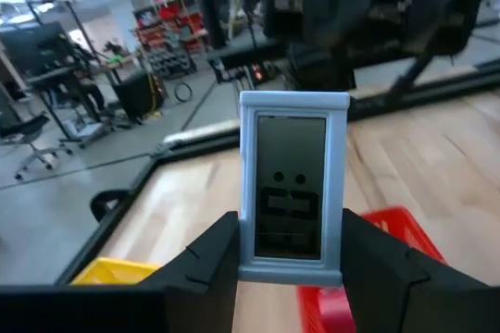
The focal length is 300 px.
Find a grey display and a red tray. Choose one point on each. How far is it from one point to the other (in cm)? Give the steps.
Grey display: pixel (292, 144), depth ≈ 9.0 cm
Red tray: pixel (393, 218), depth ≈ 27.6 cm
Gap in the image plane ≈ 12.3 cm
Depth gap = 27.6 − 9.0 = 18.6 cm
Distance = √(gap in the image plane² + depth gap²) = √(12.3² + 18.6²) = 22.3 cm
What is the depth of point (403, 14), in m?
0.256
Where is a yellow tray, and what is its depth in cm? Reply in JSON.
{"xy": [108, 271], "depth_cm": 32.9}
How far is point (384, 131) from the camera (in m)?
0.516
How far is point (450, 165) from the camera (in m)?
0.394
